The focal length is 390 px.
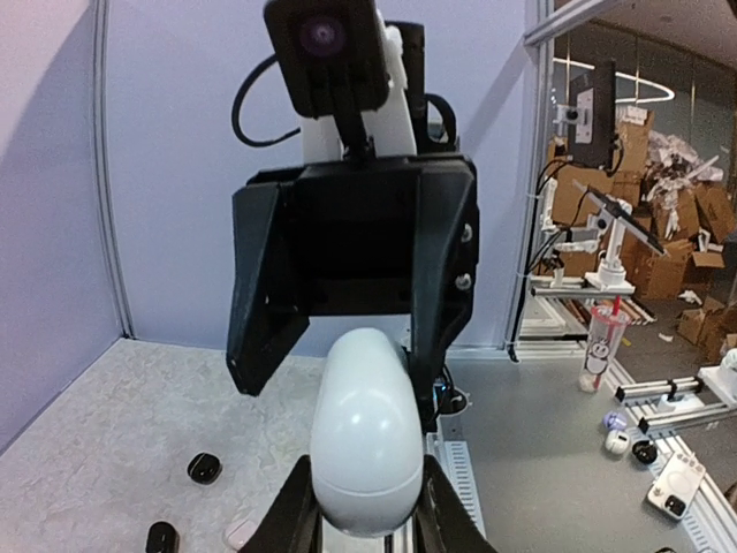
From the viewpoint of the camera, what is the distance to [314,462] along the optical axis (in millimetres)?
74

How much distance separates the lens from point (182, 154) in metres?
0.807

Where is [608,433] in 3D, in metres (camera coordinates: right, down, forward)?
(0.465, 0.311, 0.607)

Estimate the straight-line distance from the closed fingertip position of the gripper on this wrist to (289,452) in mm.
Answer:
576

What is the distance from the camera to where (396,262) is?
0.171m

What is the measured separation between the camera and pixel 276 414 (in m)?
0.688

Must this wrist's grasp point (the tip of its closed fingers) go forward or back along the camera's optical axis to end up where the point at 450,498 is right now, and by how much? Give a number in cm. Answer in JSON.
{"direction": "back", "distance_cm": 2.1}

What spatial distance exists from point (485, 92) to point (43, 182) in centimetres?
95.5

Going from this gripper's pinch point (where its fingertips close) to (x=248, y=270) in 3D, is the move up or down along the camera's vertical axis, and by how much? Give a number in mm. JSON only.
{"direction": "up", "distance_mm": 53}

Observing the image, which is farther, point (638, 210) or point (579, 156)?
point (638, 210)

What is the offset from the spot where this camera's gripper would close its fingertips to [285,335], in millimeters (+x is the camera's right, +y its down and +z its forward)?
(-32, -27, 58)

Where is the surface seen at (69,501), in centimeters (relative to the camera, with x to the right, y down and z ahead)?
(-46.1, 35.9, 41.6)

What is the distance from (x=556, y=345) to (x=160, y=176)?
107.9 centimetres

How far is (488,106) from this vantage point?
74.0 centimetres

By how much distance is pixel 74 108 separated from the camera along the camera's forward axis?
0.683 m

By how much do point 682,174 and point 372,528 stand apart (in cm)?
459.4

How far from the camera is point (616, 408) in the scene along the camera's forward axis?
67.5cm

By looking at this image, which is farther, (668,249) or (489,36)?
(668,249)

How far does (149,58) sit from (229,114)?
267mm

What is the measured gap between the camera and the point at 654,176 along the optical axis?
3.140 metres

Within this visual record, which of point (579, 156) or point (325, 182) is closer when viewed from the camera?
point (325, 182)

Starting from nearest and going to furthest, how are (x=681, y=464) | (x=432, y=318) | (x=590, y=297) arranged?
(x=432, y=318) < (x=681, y=464) < (x=590, y=297)

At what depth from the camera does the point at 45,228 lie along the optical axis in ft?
2.107

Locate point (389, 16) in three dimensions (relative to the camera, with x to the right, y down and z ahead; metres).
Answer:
(0.050, -0.518, 0.684)

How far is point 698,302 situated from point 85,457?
15.068 ft

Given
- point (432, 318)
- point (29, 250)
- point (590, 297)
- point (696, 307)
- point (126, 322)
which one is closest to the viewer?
point (432, 318)

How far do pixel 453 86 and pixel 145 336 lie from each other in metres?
1.005
